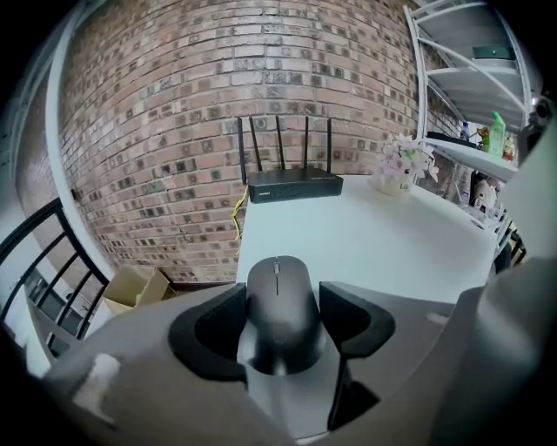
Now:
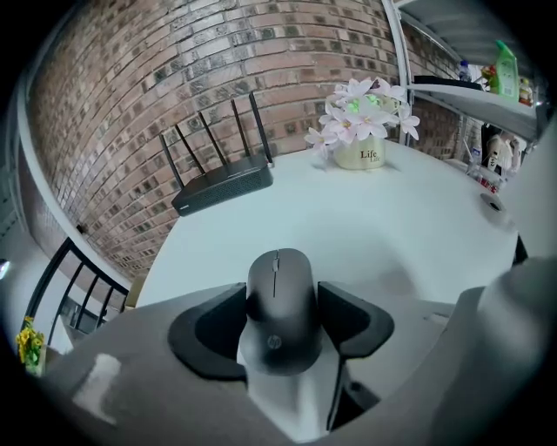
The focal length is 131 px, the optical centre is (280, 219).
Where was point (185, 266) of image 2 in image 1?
[309, 243]
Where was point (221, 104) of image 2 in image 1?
[290, 117]
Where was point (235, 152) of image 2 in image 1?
[288, 161]
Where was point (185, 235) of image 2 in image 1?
[279, 219]
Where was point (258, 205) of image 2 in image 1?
[343, 206]
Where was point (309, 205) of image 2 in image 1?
[382, 212]
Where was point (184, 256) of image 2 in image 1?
[298, 236]
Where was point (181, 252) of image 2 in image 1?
[289, 232]
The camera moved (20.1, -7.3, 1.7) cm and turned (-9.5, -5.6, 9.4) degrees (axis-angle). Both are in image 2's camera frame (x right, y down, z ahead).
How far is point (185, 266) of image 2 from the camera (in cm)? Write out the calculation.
Match in image 1: (309, 243)
Lens distortion: too large to triangulate
Depth ≈ 16.3 cm
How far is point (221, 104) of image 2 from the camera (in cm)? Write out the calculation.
Match in image 1: (290, 117)
Lens distortion: too large to triangulate
Depth ≈ 33.4 cm
